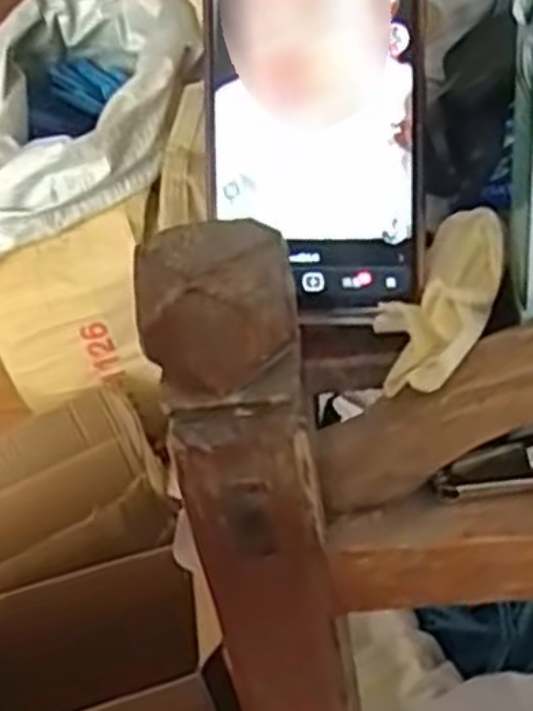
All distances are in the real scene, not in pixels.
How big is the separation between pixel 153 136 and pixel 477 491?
0.72 meters

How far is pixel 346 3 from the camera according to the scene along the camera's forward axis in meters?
0.31

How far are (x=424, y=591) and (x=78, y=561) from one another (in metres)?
0.69

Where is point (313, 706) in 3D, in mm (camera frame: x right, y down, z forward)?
(20, 147, 395)

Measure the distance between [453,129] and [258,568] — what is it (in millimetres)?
170

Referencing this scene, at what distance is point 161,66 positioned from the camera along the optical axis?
101.2cm

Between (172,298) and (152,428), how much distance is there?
87.4cm

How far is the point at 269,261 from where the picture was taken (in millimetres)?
266

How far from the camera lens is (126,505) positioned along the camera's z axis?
96.5 centimetres

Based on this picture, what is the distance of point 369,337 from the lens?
0.33 meters

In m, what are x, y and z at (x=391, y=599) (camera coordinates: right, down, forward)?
(0.046, 0.089, 0.341)

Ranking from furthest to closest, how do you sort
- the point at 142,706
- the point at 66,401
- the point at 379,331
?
the point at 66,401 > the point at 142,706 > the point at 379,331

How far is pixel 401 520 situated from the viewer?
0.33m

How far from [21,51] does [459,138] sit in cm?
103.2

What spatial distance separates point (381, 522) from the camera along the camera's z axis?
1.089ft

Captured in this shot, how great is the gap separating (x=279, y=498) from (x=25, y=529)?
90.5 cm

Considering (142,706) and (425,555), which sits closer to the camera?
(425,555)

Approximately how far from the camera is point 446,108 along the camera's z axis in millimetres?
319

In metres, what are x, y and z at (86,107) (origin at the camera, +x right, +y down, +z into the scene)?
(-0.247, -0.343, 1.296)

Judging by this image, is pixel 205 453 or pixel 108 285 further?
pixel 108 285

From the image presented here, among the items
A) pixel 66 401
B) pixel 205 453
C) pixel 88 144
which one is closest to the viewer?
pixel 205 453

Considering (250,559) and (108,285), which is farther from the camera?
(108,285)

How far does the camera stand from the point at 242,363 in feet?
0.90
